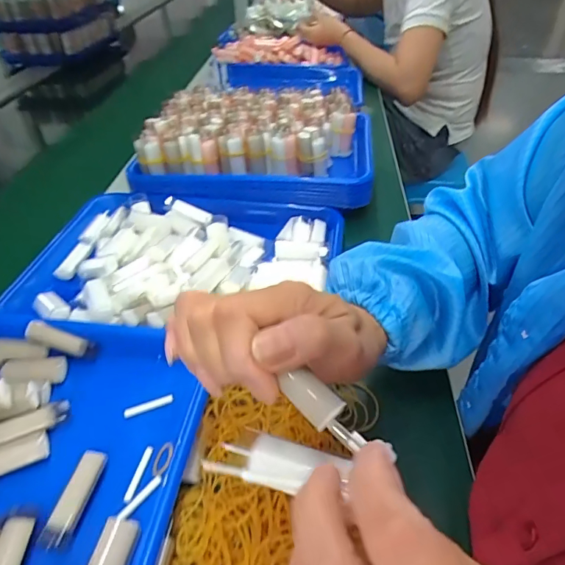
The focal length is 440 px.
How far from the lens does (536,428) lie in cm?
23.4

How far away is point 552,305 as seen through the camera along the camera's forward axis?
0.727ft

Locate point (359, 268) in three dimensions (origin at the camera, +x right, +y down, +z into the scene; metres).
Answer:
(0.051, -0.009, 0.290)

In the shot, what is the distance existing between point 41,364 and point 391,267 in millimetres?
305

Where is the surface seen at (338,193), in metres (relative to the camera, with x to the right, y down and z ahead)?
(0.070, -0.111, 0.546)

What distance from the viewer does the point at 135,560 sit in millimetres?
271

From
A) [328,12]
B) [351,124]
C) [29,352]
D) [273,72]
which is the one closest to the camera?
[29,352]

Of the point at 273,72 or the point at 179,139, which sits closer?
the point at 179,139

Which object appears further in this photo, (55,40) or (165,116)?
(55,40)

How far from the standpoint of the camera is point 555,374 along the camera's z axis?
0.226 m

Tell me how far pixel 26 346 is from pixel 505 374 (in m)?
0.386

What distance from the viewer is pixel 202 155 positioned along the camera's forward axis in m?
0.565

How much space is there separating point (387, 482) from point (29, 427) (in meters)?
0.300

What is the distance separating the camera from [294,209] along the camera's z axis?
0.552m

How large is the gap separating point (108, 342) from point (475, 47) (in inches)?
41.81

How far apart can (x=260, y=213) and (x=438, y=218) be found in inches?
10.18

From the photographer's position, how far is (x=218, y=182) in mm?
563

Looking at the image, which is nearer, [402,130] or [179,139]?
[179,139]

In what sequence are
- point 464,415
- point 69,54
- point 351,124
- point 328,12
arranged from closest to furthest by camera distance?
point 464,415 → point 351,124 → point 69,54 → point 328,12

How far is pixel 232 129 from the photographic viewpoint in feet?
1.908

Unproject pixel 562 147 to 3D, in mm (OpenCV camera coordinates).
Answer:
(164, -79, 258)

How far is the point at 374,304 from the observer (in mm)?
283

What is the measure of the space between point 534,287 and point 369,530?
0.168 m
